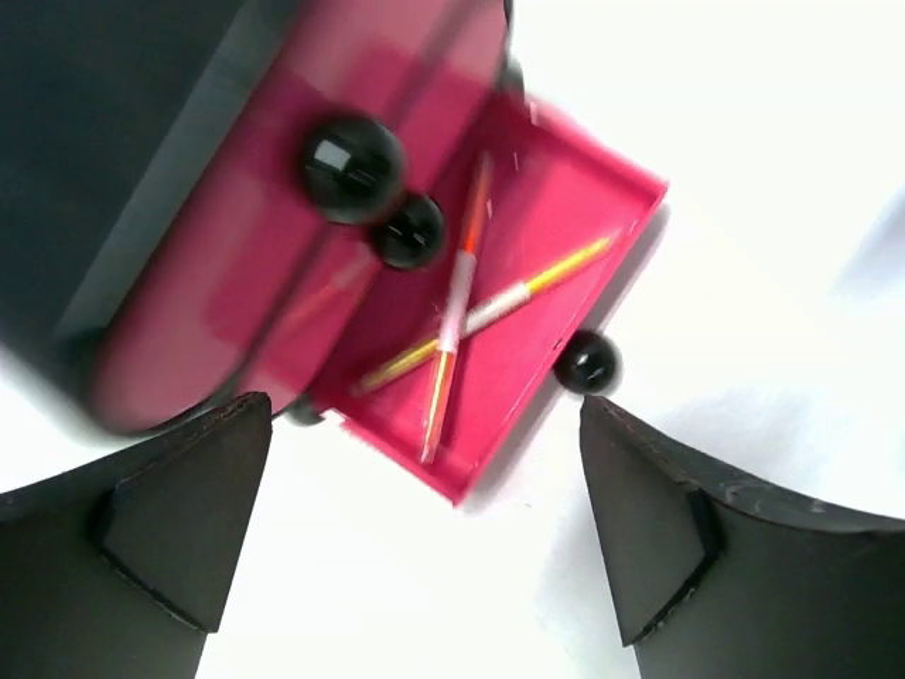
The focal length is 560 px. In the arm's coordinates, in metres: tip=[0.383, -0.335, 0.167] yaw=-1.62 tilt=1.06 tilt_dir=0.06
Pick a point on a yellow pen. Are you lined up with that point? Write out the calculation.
Yellow pen: pixel (559, 273)
Where the gripper would land if lowered vertically: (481, 421)
Error right in the picture ~ 0.040 m
Error up in the picture ~ 0.071 m
Picture right, in the arm's axes = (cos(yaw), sin(yaw)) = (cos(-1.62), sin(-1.62)) = (-0.049, -0.999)
Picture up, in the arm's axes = (-sin(yaw), cos(yaw)) = (0.999, -0.049)
Move = error right * picture right + error up * picture up = 0.040 * (-0.049, -0.999) + 0.071 * (0.999, -0.049) = (0.069, -0.043) m
Goal = tip + move = (0.383, -0.335) + (0.069, -0.043) = (0.452, -0.378) m
Distance to move = sqrt(0.069**2 + (-0.043)**2) = 0.081 m
Lined up (within 0.02 m)? 0.081 >= 0.02, so no
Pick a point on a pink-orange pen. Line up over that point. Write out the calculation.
Pink-orange pen: pixel (456, 304)
Where the gripper would land if lowered vertically: (481, 421)
Error right in the picture ~ -0.010 m
Error up in the picture ~ 0.056 m
Picture right, in the arm's axes = (cos(yaw), sin(yaw)) = (cos(-1.62), sin(-1.62)) = (-0.049, -0.999)
Picture up, in the arm's axes = (-sin(yaw), cos(yaw)) = (0.999, -0.049)
Move = error right * picture right + error up * picture up = -0.010 * (-0.049, -0.999) + 0.056 * (0.999, -0.049) = (0.056, 0.007) m
Goal = tip + move = (0.383, -0.335) + (0.056, 0.007) = (0.439, -0.328) m
Distance to move = sqrt(0.056**2 + 0.007**2) = 0.056 m
Lined up already (within 0.02 m)? 0.056 >= 0.02, so no
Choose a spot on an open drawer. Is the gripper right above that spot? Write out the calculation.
Open drawer: pixel (566, 198)
Where the gripper would land if lowered vertically: (481, 421)
Error right in the picture ~ 0.045 m
Error up in the picture ~ 0.110 m
Picture right, in the arm's axes = (cos(yaw), sin(yaw)) = (cos(-1.62), sin(-1.62)) = (-0.049, -0.999)
Picture up, in the arm's axes = (-sin(yaw), cos(yaw)) = (0.999, -0.049)
Move = error right * picture right + error up * picture up = 0.045 * (-0.049, -0.999) + 0.110 * (0.999, -0.049) = (0.108, -0.050) m
Goal = tip + move = (0.383, -0.335) + (0.108, -0.050) = (0.491, -0.385) m
Distance to move = sqrt(0.108**2 + (-0.050)**2) = 0.119 m
Lined up (within 0.02 m)? 0.119 >= 0.02, so no
